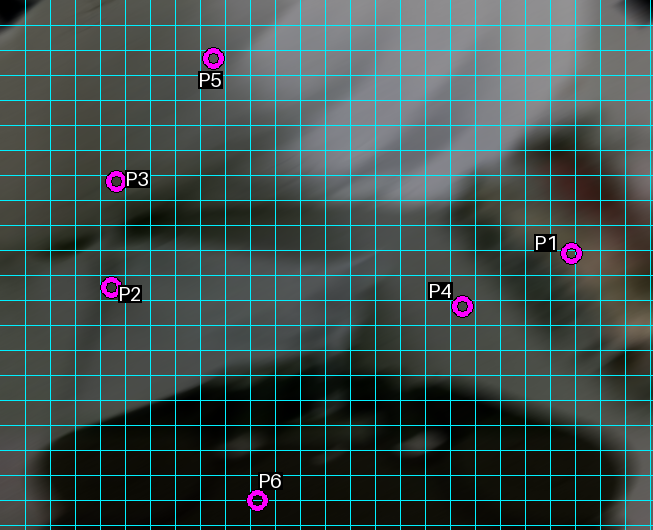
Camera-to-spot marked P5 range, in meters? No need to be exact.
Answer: 0.19
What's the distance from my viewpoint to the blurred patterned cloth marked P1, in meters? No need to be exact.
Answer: 0.22
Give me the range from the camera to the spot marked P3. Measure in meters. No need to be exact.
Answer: 0.23
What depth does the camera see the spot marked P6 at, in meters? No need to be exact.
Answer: 0.04
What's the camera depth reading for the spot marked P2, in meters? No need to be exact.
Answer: 0.18
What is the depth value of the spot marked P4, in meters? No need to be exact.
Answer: 0.24
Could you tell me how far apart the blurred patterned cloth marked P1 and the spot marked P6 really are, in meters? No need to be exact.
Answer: 0.30
